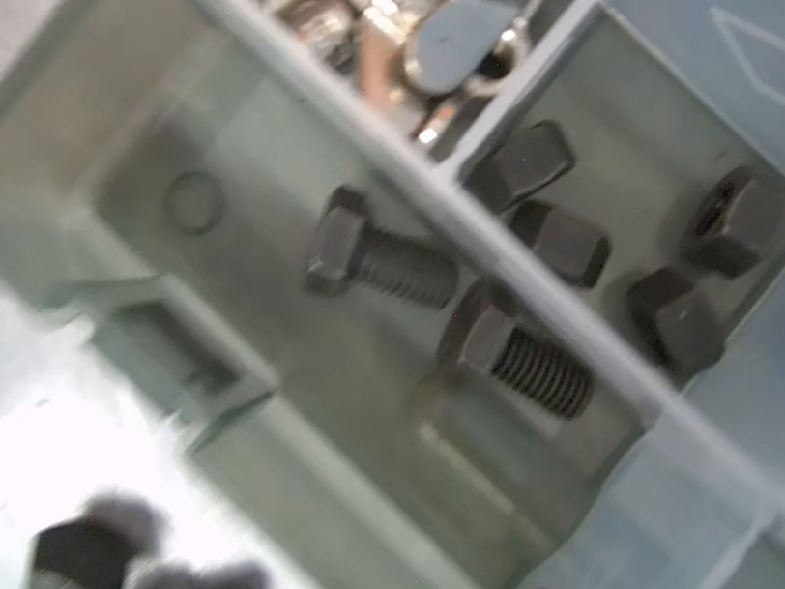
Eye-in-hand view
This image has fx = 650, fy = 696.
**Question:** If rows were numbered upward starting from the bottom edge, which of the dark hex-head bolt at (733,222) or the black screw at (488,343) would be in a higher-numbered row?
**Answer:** the dark hex-head bolt

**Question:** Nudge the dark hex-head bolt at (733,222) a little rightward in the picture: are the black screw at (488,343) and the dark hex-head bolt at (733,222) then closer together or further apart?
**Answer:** further apart

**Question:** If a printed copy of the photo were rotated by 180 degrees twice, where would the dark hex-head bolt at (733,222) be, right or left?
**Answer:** right

